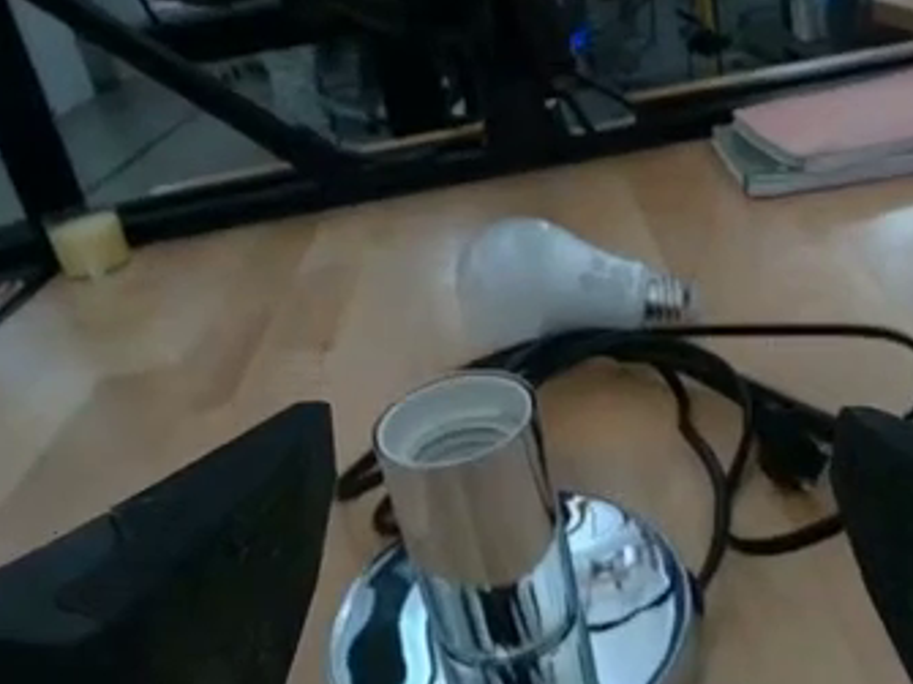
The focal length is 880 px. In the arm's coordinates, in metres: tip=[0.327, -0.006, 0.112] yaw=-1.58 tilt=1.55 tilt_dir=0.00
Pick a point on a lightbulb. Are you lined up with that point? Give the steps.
Lightbulb: pixel (543, 284)
Spot straight below the gripper: below the image
Error right in the image: about -0.005 m
Error up in the image: about 0.254 m
Image right, in the arm's axes = (cos(yaw), sin(yaw)) = (cos(-1.58), sin(-1.58)) = (-0.009, -1.000)
Image up, in the arm's axes = (-sin(yaw), cos(yaw)) = (1.000, -0.009)
Move = error right * image right + error up * image up = -0.005 * (-0.009, -1.000) + 0.254 * (1.000, -0.009) = (0.254, 0.003) m
Goal = tip + move = (0.327, -0.006) + (0.254, 0.003) = (0.581, -0.003) m
Distance to move = sqrt(0.254^2 + 0.003^2) = 0.254 m
Lined up (within 0.02 m)? 0.254 >= 0.02, so no
